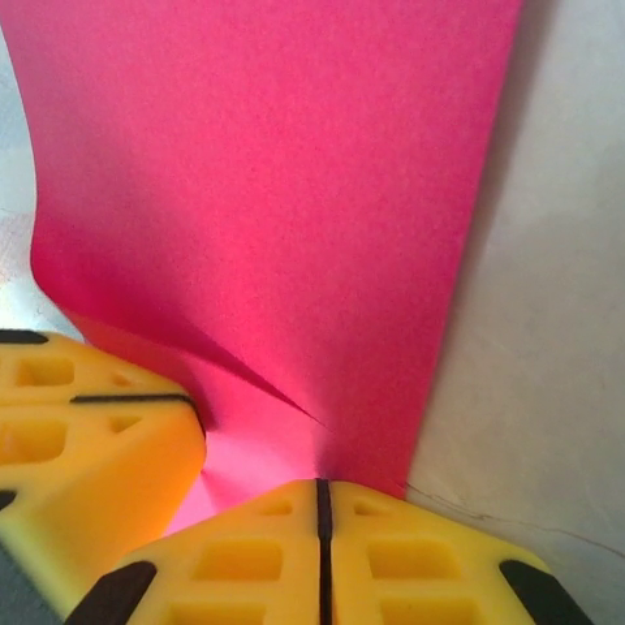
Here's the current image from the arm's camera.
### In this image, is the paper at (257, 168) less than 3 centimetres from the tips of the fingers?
no

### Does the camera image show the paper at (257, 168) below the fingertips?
no

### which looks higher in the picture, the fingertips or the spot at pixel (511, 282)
the spot at pixel (511, 282)

